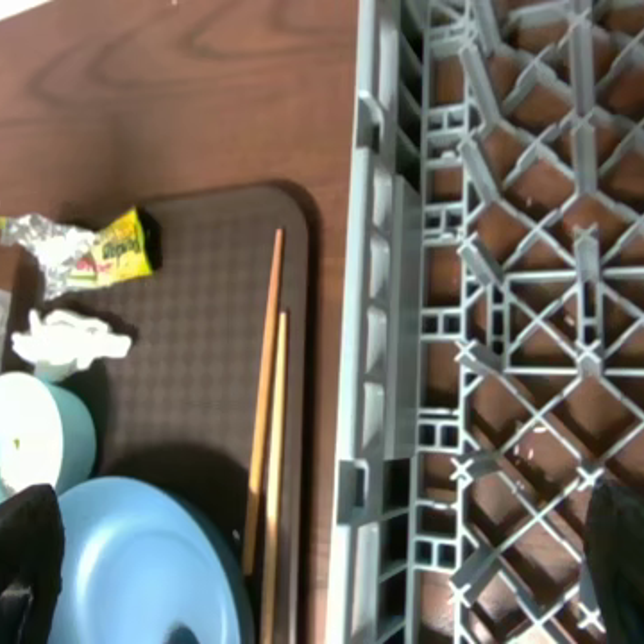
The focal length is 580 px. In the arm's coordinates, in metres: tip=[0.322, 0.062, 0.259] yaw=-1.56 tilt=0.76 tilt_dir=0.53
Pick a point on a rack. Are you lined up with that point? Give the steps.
Rack: pixel (380, 213)
Where the gripper would land if lowered straight down: (527, 471)
Gap right in the picture ≈ -0.062 m
Gap up in the picture ≈ 0.141 m
Picture right, in the arm's axes = (cos(yaw), sin(yaw)) = (cos(-1.56), sin(-1.56)) = (0.011, -1.000)
Picture up, in the arm's axes = (-sin(yaw), cos(yaw)) = (1.000, 0.011)
Move = gap right · picture right + gap up · picture up = -0.062 · (0.011, -1.000) + 0.141 · (1.000, 0.011) = (0.140, 0.064) m
New position = tip + move = (0.322, 0.062) + (0.140, 0.064) = (0.462, 0.126) m
Distance to move = √(0.140² + 0.064²) = 0.154 m
Lined up (within 0.02 m)? 0.154 ≥ 0.02, so no
